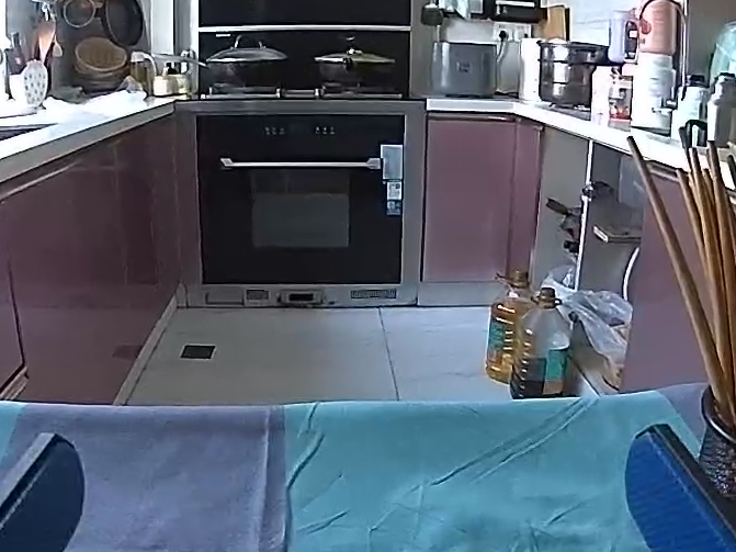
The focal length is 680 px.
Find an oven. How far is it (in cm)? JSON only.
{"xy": [307, 192], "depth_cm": 250.1}
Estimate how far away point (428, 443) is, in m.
0.394
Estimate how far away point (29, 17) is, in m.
2.175
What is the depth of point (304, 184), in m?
2.493
